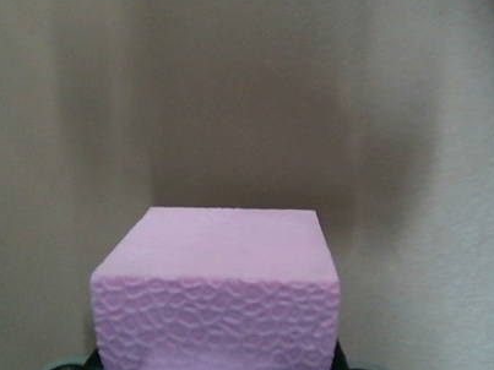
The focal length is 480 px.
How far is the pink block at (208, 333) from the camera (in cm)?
11.8
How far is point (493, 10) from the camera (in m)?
0.149
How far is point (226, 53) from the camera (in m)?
0.175
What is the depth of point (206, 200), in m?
0.190
